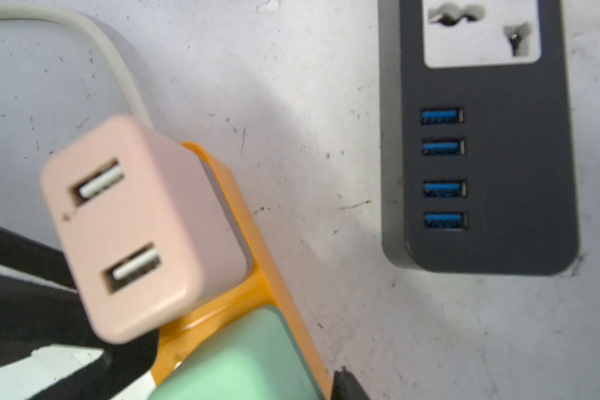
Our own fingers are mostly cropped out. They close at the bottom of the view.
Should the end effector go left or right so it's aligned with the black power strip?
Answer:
Right
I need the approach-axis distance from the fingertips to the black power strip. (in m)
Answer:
0.029 metres
